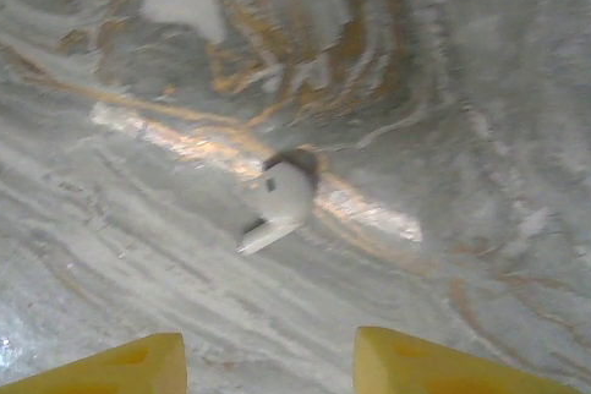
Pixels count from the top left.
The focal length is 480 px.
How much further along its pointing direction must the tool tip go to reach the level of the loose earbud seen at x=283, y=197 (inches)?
That'd be 2.0 in.

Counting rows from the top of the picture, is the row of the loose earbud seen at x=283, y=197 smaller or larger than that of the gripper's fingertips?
The row number is smaller for the loose earbud seen at x=283, y=197.

